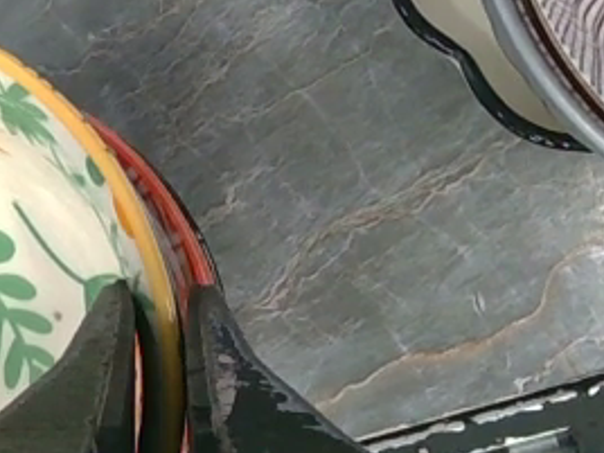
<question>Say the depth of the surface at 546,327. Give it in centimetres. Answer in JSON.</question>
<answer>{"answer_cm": 24.7}</answer>
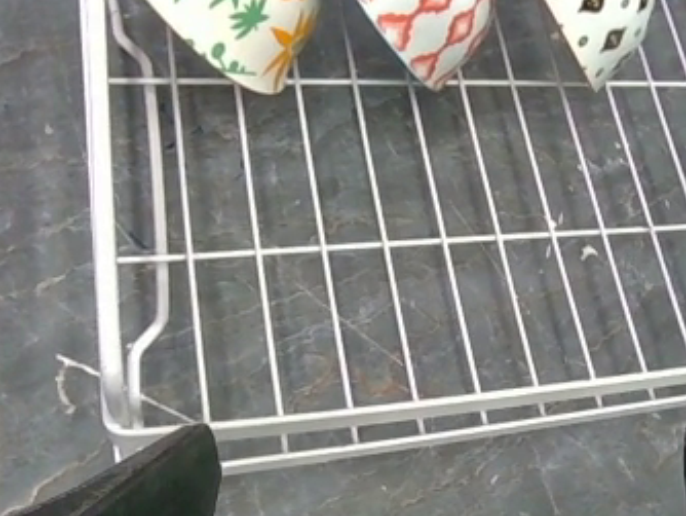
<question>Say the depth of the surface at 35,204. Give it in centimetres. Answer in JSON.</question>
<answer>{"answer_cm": 37.2}</answer>
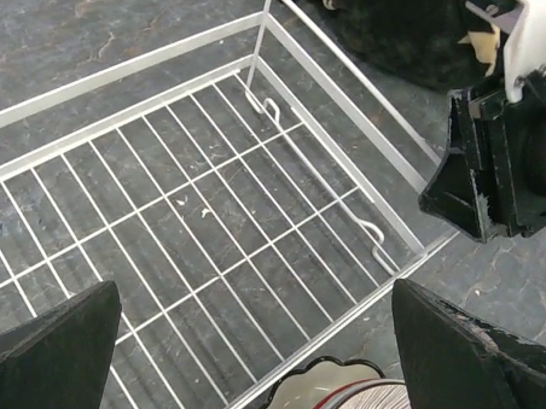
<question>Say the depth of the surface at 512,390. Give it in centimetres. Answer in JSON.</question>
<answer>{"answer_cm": 7.7}</answer>
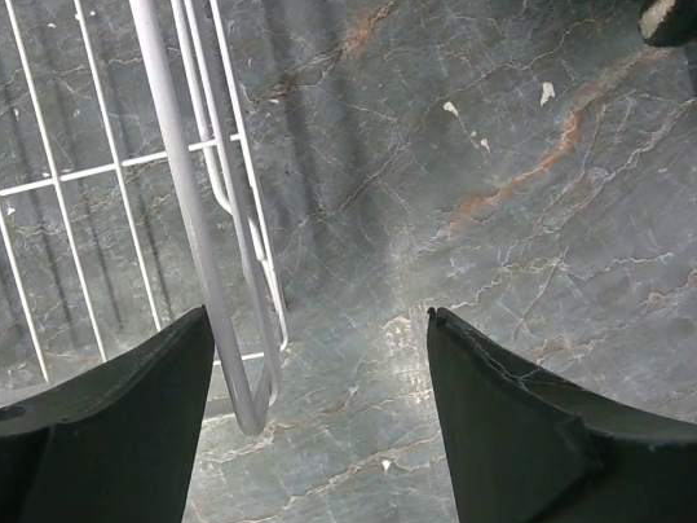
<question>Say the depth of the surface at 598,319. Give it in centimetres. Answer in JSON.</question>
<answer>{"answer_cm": 26.5}</answer>
